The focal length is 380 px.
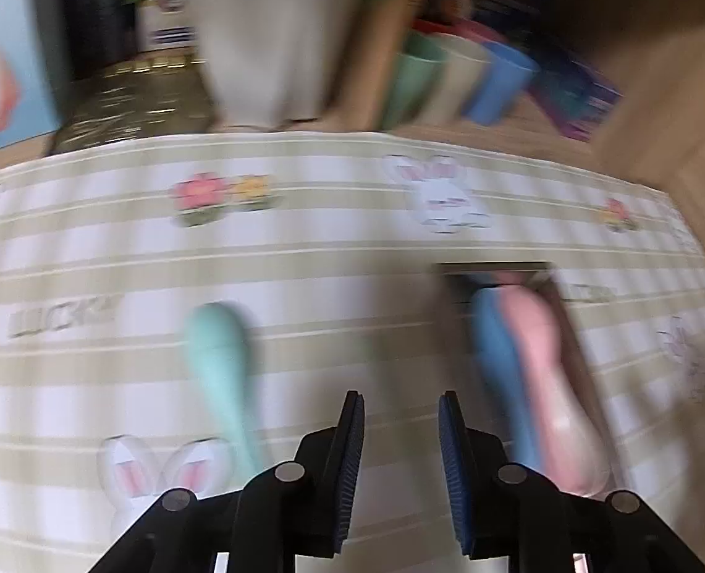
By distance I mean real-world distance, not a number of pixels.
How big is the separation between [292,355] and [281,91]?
0.781 feet

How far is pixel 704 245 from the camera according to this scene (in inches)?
16.22

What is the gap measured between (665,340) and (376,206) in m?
0.318

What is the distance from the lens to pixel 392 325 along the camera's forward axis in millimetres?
241

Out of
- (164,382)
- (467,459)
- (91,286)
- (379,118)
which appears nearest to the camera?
(467,459)

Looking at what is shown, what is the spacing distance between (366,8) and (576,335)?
1.018ft

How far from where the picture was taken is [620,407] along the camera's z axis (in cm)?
23.6

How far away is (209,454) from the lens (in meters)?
0.180

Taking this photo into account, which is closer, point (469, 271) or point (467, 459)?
point (467, 459)

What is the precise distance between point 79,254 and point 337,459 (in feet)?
0.818

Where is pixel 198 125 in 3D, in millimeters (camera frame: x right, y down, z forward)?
(-162, -165, 346)

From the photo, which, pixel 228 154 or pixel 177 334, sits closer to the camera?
pixel 177 334

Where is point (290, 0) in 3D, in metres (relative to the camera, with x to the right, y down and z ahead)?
(-0.053, -0.210, 0.220)

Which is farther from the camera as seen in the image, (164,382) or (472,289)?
(472,289)

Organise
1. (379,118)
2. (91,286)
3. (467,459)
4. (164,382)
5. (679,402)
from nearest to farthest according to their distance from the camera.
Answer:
(467,459) → (164,382) → (91,286) → (679,402) → (379,118)

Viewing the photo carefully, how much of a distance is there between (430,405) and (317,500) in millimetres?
157

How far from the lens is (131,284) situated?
22.2cm

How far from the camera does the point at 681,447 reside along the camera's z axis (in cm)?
22.4

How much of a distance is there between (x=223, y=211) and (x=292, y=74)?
0.141 metres

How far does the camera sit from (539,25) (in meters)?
0.491

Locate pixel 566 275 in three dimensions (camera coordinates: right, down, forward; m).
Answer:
(0.189, -0.011, 0.300)

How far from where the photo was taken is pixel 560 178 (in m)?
0.385

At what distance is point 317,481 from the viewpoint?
78 millimetres
